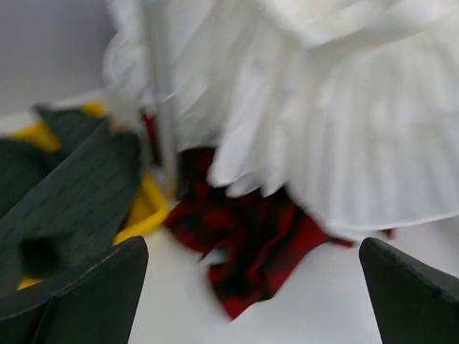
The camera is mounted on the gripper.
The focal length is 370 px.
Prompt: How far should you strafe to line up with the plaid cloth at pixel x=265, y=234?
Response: 6 millimetres to the right

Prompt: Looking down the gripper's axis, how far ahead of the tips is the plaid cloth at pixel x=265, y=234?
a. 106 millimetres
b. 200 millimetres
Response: b.

